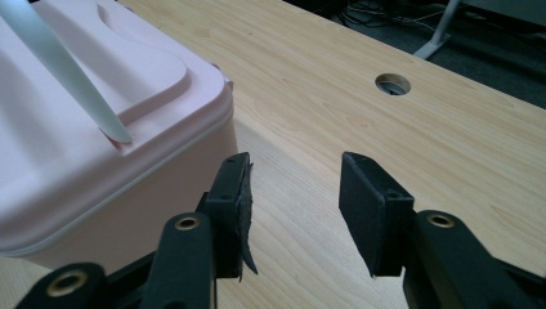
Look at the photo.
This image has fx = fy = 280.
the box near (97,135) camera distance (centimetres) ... 14.5
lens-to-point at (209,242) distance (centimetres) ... 6.1
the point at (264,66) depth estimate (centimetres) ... 43.1
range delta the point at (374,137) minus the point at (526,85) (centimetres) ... -100.1
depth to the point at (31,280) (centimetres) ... 25.0
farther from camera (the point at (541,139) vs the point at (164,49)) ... point at (541,139)
